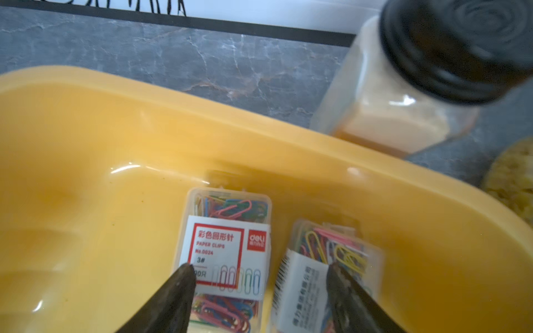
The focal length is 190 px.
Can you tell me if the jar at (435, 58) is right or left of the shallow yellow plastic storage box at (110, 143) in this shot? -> right
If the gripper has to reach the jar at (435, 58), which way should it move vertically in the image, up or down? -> up
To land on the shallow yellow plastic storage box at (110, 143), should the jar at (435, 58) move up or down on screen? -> down
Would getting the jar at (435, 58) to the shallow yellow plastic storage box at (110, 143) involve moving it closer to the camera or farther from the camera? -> farther
